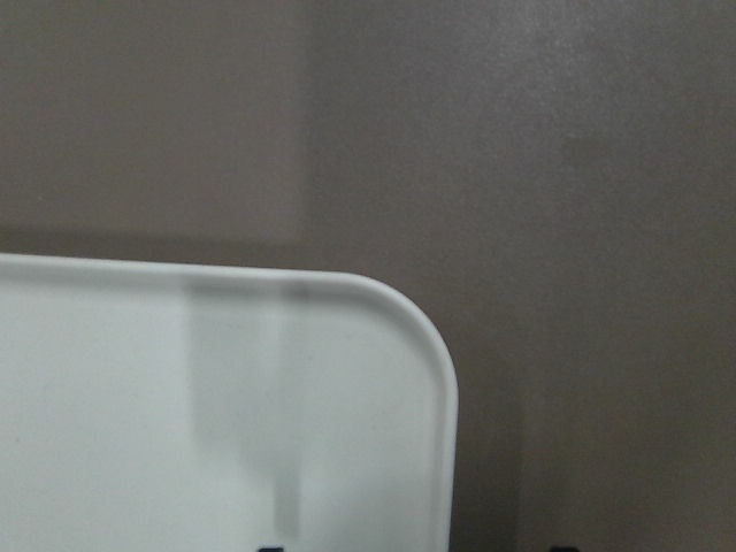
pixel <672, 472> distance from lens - 149 millimeters.
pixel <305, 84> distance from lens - 165 millimeters.
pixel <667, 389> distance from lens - 149 millimeters.
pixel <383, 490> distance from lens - 162 millimeters.
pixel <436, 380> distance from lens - 158 millimeters.
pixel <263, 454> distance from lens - 168 millimeters.
